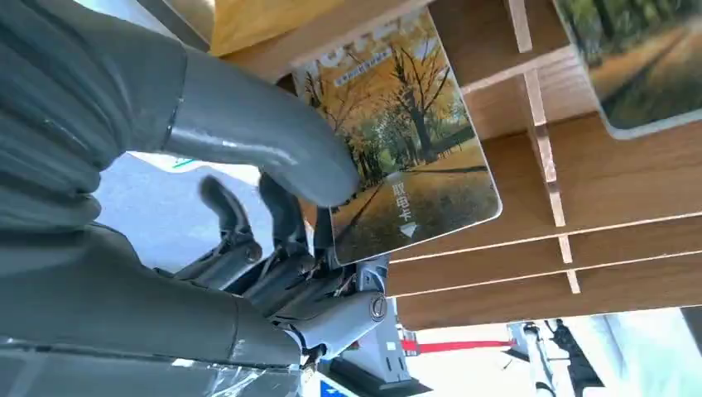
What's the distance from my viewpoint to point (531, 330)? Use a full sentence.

Point (531, 330) sits 180.3 cm from the camera.

